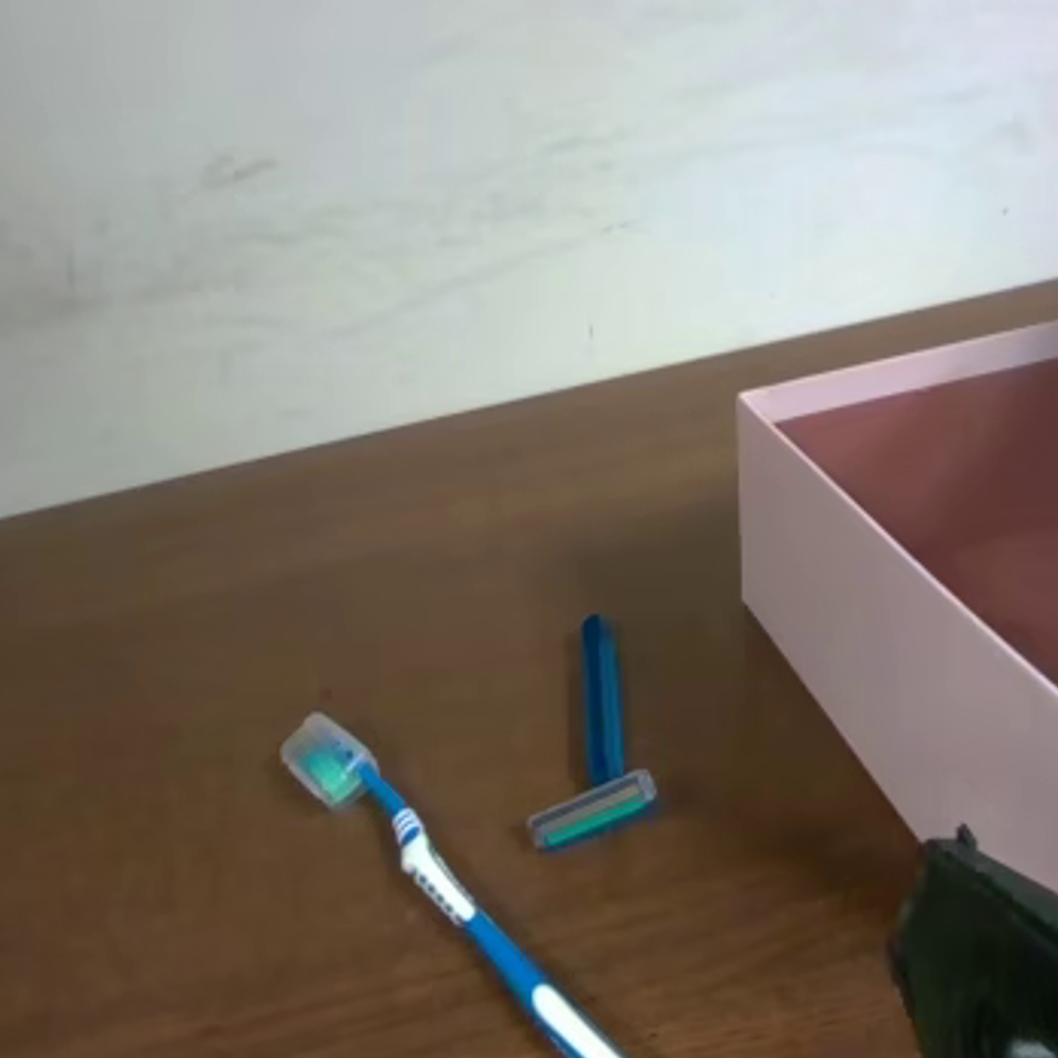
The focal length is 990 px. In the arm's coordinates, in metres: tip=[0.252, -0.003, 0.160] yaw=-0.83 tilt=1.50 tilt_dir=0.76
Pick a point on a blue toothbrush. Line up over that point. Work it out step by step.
Blue toothbrush: pixel (329, 761)
Going straight down, the gripper lands: below the image
Error right in the image: about -0.068 m
Error up in the image: about 0.202 m
Image right, in the arm's axes = (cos(yaw), sin(yaw)) = (cos(-0.83), sin(-0.83)) = (0.675, -0.738)
Image up, in the arm's axes = (-sin(yaw), cos(yaw)) = (0.738, 0.675)
Move = error right * image right + error up * image up = -0.068 * (0.675, -0.738) + 0.202 * (0.738, 0.675) = (0.103, 0.187) m
Goal = tip + move = (0.252, -0.003) + (0.103, 0.187) = (0.355, 0.184) m
Distance to move = sqrt(0.103^2 + 0.187^2) = 0.213 m
Lined up before the move (within 0.02 m)? 0.213 >= 0.02, so no
